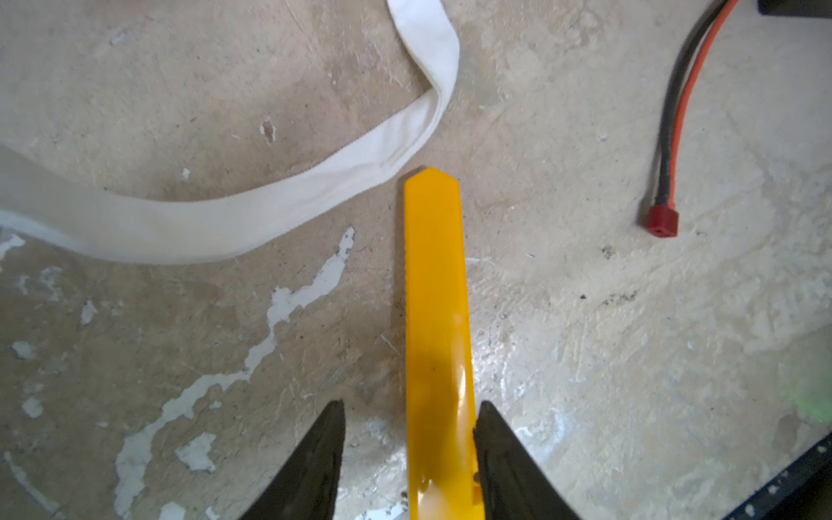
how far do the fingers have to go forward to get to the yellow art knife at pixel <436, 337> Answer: 0.9 inches.
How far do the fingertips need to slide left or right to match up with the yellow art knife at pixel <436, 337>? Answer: 0.3 inches to the right.
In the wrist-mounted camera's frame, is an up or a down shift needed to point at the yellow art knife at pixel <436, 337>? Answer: Up.
